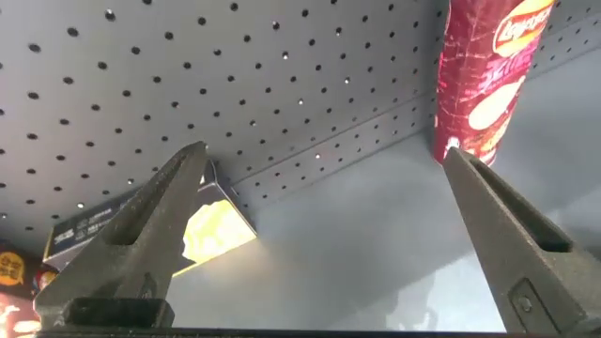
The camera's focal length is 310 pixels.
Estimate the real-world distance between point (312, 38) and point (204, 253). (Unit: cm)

24.3 cm

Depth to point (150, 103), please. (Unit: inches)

9.6 in

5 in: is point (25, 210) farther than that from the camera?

Yep

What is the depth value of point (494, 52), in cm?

23.3 cm

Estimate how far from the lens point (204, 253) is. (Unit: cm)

33.5 cm

